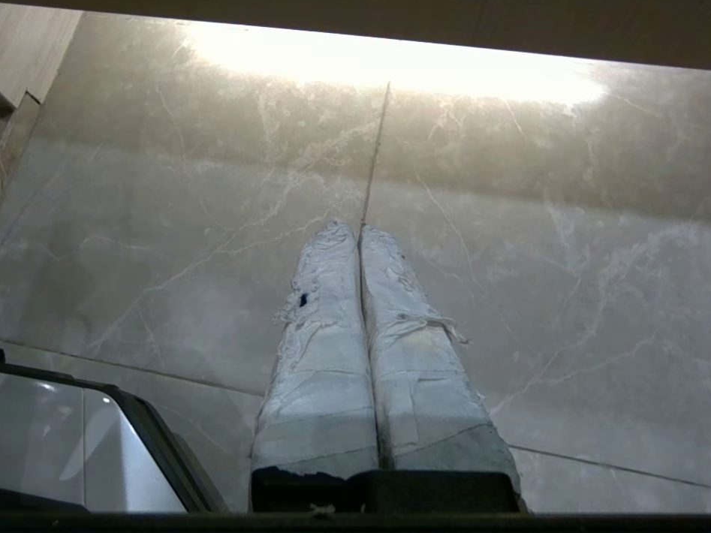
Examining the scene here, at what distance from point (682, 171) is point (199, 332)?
2.209 feet

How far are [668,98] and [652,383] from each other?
418 millimetres

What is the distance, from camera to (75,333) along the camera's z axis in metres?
0.597

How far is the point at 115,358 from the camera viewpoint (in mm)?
586

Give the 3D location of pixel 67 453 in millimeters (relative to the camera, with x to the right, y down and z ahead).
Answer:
(-214, 139, 341)

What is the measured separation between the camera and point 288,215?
0.653 metres

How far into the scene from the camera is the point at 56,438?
13.49 inches

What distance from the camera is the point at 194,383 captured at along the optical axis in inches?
22.61

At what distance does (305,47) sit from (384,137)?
20.6 cm

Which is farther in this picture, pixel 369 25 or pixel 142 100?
pixel 142 100

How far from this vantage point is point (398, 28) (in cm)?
52.6

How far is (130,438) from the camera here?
36.3cm

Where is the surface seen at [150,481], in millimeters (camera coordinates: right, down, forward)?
(-155, 163, 353)

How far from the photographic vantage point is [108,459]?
0.350 metres

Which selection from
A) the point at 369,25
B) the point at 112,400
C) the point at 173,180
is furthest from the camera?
the point at 173,180

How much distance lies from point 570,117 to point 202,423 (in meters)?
0.648

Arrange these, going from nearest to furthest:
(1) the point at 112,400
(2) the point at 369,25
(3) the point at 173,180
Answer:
(1) the point at 112,400, (2) the point at 369,25, (3) the point at 173,180

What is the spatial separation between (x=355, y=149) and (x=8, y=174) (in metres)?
0.513

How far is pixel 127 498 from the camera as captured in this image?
0.346 metres

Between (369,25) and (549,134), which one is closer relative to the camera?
(369,25)

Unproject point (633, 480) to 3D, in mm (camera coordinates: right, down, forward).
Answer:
(299, 232, 549)

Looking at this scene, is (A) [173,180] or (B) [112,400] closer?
(B) [112,400]

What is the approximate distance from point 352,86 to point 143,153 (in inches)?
12.79
